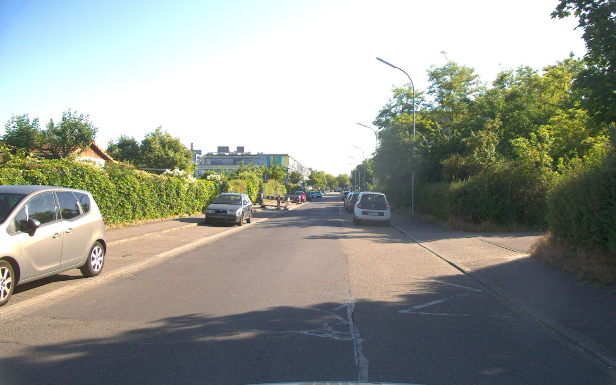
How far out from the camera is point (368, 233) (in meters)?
20.2

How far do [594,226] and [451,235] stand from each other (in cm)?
988

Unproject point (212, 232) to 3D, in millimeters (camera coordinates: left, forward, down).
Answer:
(3864, 19904, 1571)

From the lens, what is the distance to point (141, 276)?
924cm

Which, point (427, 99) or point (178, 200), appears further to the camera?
point (427, 99)

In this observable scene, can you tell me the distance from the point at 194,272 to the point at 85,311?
3296 millimetres

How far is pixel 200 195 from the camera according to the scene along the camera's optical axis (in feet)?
97.9

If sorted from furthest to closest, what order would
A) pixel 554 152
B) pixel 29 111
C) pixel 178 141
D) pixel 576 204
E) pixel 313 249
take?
pixel 178 141 → pixel 554 152 → pixel 29 111 → pixel 313 249 → pixel 576 204

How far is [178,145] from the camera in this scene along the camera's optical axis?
32.9 m

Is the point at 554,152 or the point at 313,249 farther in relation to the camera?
the point at 554,152

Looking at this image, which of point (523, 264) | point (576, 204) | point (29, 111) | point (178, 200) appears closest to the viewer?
point (576, 204)

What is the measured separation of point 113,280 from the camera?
8.59m

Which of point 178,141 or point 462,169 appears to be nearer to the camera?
point 462,169

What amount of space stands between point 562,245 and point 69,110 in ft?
51.7

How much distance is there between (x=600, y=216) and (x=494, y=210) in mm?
10996

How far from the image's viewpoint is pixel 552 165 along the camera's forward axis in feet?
74.3

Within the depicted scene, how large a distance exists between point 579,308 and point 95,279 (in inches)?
300

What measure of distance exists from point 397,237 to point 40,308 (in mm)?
13775

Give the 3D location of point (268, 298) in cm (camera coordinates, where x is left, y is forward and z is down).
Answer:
(62, 712, 143)

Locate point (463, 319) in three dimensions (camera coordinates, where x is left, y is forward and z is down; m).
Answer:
(-1.85, 6.40, 1.53)

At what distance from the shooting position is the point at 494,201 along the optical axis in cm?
1972

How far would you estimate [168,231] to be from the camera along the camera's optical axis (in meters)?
19.3

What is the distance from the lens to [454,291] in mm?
8234
